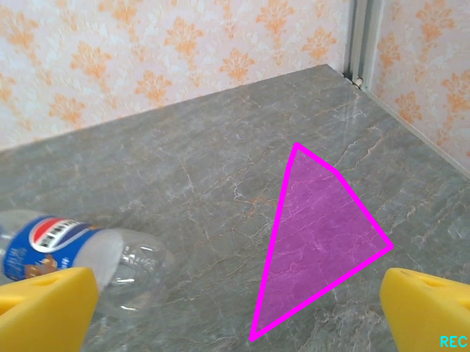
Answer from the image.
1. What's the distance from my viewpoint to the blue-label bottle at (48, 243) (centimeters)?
23.4
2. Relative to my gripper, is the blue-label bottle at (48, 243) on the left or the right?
left
